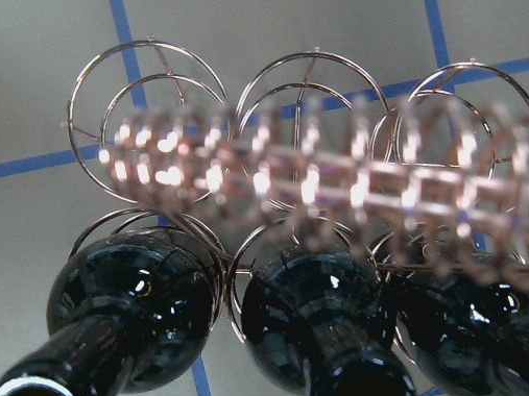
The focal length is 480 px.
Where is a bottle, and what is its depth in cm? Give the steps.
Position in the image: (135, 299)
Opposite edges: (47, 319), (162, 384)
Size in pixels = √((162 - 47)² + (384 - 319)²) = 132 px
Real size ≈ 5.5 cm
Depth = focal length × real size / size in pixels = 480 × 5.5 / 132 = 20.0 cm
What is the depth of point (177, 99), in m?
0.363
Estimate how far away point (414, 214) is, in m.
0.089
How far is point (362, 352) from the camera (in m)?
0.127
